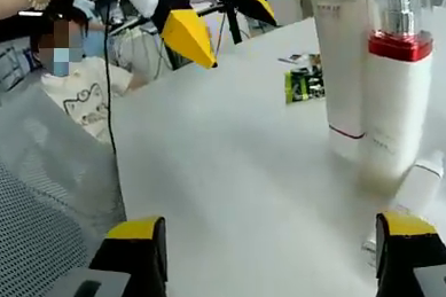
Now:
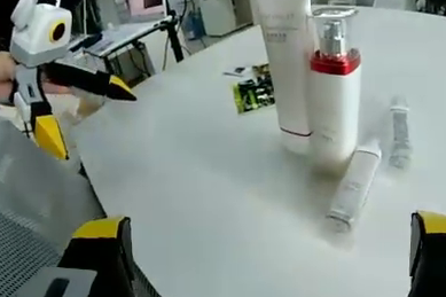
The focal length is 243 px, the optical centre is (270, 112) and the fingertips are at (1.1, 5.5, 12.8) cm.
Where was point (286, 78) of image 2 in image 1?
[338, 63]
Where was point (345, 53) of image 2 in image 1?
[414, 33]
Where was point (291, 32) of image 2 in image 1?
[347, 4]
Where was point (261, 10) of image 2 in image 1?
out of view
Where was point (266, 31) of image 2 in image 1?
[317, 4]
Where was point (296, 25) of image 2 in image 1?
out of view
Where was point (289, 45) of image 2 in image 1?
[344, 20]
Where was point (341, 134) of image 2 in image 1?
[399, 141]
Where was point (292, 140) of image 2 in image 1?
[341, 142]
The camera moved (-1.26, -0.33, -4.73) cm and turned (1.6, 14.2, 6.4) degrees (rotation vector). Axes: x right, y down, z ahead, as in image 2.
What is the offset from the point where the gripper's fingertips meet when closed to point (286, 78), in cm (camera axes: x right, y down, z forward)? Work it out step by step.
In image 1: (338, 63)
Lens distortion: too large to triangulate
Depth ≈ 24.0 cm
Right of the camera = (x - centre x) * depth / focal length = (286 - 270) * 24.0 / 243 = 1.6 cm
Down from the camera = (y - centre y) * depth / focal length = (78 - 112) * 24.0 / 243 = -3.4 cm
From the fingertips = (right, down, depth) - fingertips = (1.6, -3.4, 24.0) - (1.1, 5.5, 12.8) = (0.5, -8.9, 11.2) cm
Is that point where the fingertips would close? no
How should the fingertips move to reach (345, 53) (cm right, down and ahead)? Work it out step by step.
In image 1: (414, 33)
Lens distortion: too large to triangulate
Depth ≈ 18.9 cm
Right of the camera ≈ 6.2 cm
Down from the camera ≈ -4.8 cm
From the fingertips = (right, down, depth) - fingertips = (6.2, -4.8, 18.9) - (1.1, 5.5, 12.8) = (5.1, -10.3, 6.1) cm
Is that point where the fingertips would close? no
